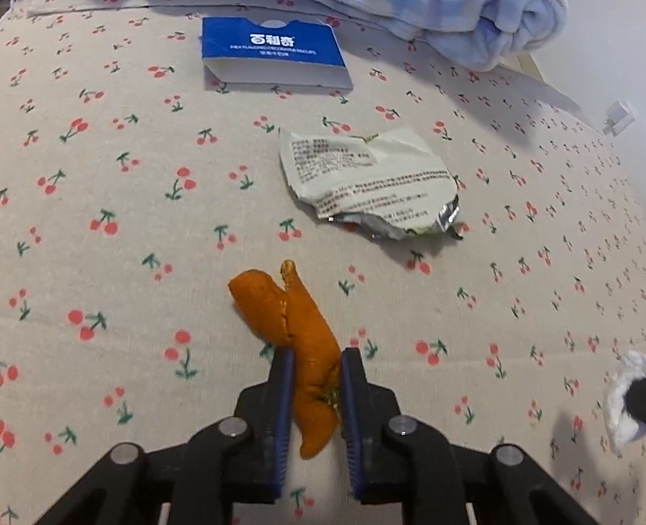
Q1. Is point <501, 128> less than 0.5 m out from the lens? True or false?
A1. true

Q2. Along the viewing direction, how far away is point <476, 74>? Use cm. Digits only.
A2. 29.8

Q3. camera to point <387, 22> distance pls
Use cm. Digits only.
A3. 24.0

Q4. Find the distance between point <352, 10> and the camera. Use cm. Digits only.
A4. 22.9

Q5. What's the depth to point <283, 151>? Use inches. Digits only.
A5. 6.9

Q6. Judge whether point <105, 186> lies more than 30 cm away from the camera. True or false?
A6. false

